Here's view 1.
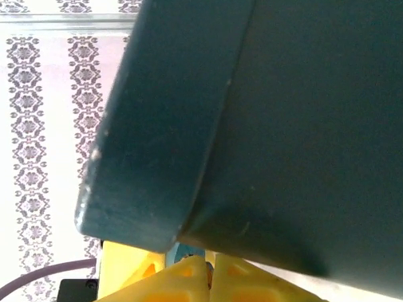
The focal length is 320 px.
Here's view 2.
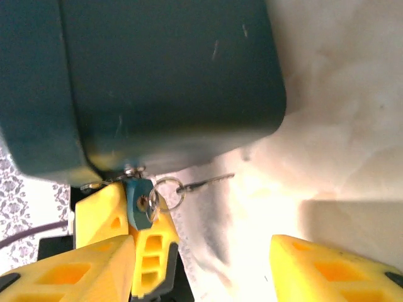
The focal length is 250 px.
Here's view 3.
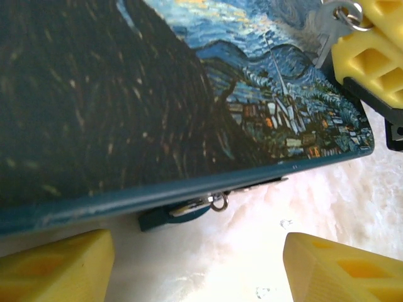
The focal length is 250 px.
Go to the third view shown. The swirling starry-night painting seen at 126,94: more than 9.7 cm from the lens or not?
No.
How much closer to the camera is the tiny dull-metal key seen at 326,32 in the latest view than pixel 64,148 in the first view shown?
64.3 cm.
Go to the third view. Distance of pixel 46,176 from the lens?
3.3 cm.
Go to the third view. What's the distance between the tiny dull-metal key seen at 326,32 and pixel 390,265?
7.9 cm.
